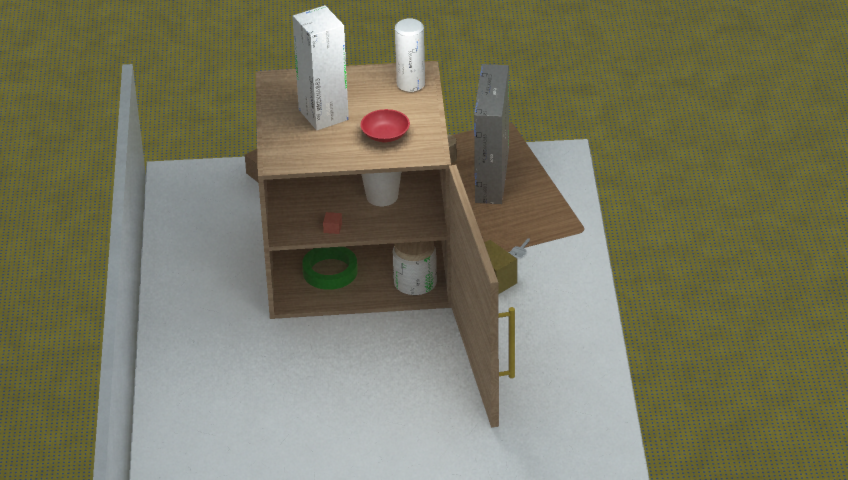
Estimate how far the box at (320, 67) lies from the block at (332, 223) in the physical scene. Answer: 29cm
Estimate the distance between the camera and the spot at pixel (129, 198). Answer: 455cm
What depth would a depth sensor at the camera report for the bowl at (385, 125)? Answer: 440cm
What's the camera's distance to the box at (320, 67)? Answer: 432cm
